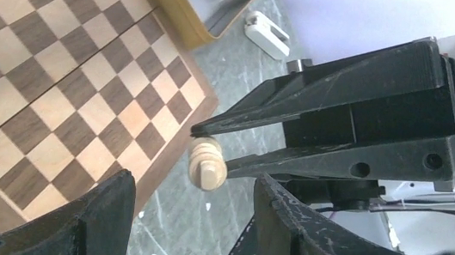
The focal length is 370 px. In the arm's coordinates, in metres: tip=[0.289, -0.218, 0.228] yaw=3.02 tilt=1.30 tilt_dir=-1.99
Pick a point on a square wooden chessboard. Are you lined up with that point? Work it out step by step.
Square wooden chessboard: pixel (52, 88)
Where the gripper would land if lowered vertically: (7, 202)
Error right in the picture ~ 0.022 m
Error up in the picture ~ 0.099 m
Picture right, in the arm's axes = (cos(yaw), sin(yaw)) = (cos(3.02), sin(3.02)) = (-0.993, 0.121)
Picture up, in the arm's axes = (-sin(yaw), cos(yaw)) = (-0.121, -0.993)
Move = error right * picture right + error up * picture up = 0.022 * (-0.993, 0.121) + 0.099 * (-0.121, -0.993) = (-0.034, -0.096) m
Goal = tip + move = (0.289, -0.218) + (-0.034, -0.096) = (0.255, -0.314) m
Distance to move = sqrt((-0.034)**2 + (-0.096)**2) = 0.102 m
Lined up (within 0.02 m)? 0.102 >= 0.02, so no
